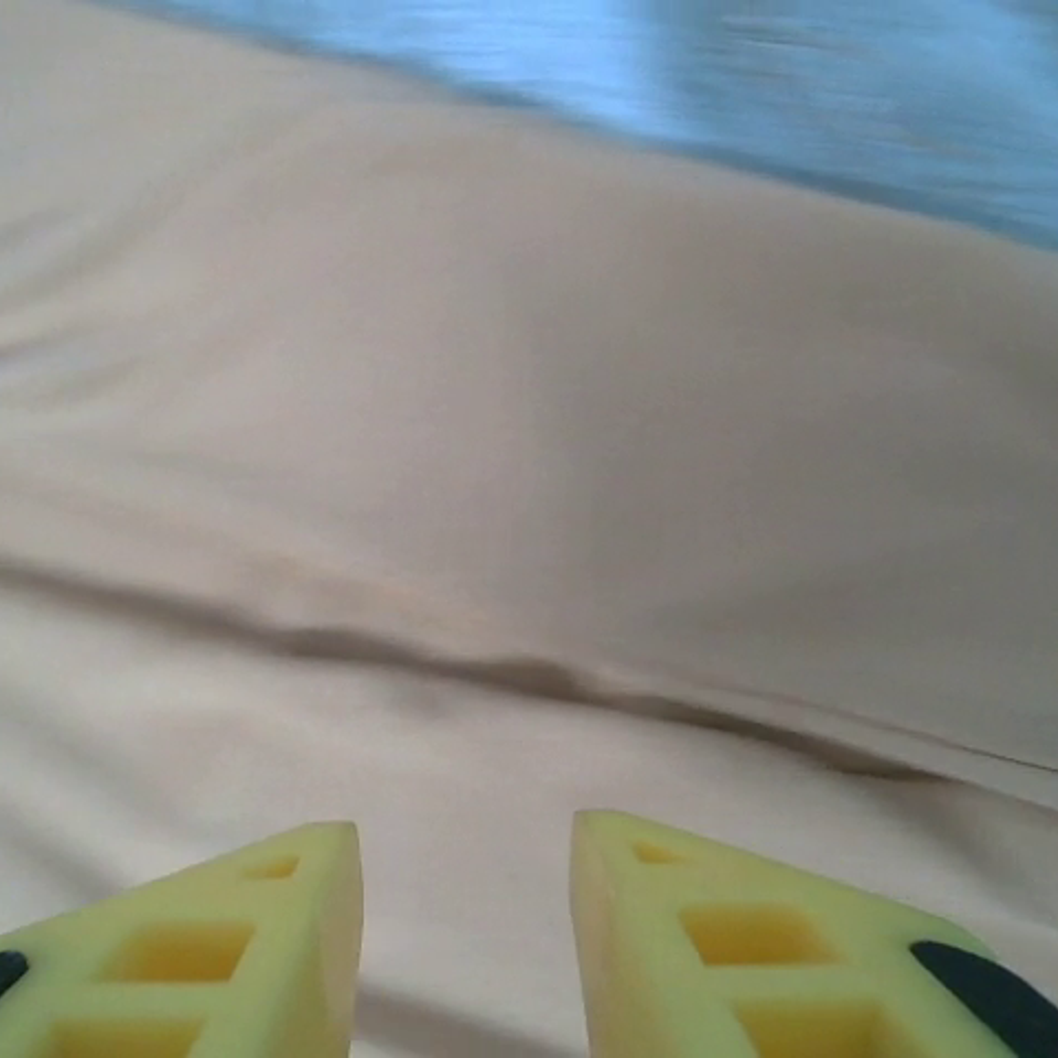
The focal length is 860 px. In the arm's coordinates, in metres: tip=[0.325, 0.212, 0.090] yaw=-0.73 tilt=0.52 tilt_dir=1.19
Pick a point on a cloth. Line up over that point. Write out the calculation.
Cloth: pixel (1003, 115)
Going straight down, the gripper lands at: (534, 731)
Gap right in the picture ~ 0.086 m
Gap up in the picture ~ 0.109 m
Picture right, in the arm's axes = (cos(yaw), sin(yaw)) = (cos(-0.73), sin(-0.73)) = (0.745, -0.667)
Picture up, in the arm's axes = (-sin(yaw), cos(yaw)) = (0.667, 0.745)
Move = gap right * picture right + gap up * picture up = 0.086 * (0.745, -0.667) + 0.109 * (0.667, 0.745) = (0.137, 0.024) m
Target = tip + move = (0.325, 0.212) + (0.137, 0.024) = (0.462, 0.236) m
Distance to move = sqrt(0.137**2 + 0.024**2) = 0.139 m
Already lined up (within 0.02 m)? 0.139 >= 0.02, so no
